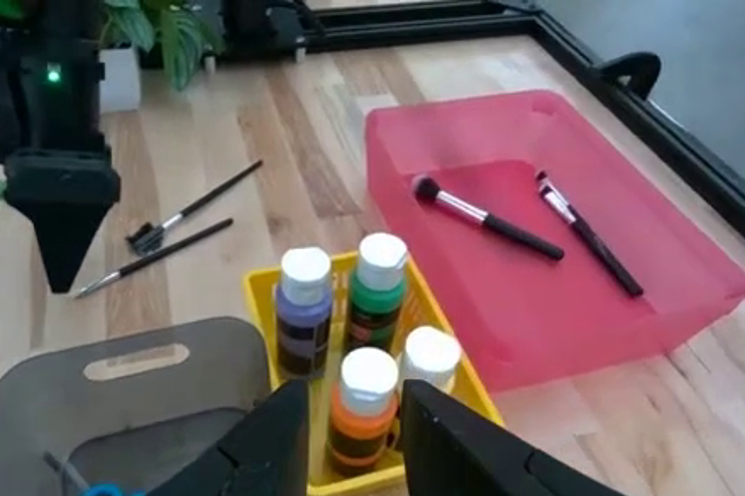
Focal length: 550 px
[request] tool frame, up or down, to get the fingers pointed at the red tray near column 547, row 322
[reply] down
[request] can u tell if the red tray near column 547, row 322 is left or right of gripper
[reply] right
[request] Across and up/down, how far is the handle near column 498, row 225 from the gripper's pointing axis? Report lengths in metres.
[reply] right by 0.150 meters and down by 0.043 meters
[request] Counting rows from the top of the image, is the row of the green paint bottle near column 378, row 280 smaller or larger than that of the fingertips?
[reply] smaller
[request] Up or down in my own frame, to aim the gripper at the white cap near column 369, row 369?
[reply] down
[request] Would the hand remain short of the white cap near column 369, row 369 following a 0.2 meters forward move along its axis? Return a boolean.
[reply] false
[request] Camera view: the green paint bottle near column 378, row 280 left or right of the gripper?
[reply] right
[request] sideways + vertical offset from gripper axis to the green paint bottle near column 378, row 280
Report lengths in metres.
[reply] right by 0.030 meters and down by 0.041 meters
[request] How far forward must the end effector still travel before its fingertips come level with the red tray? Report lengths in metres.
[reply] about 0.286 meters
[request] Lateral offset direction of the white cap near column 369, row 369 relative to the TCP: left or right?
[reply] right
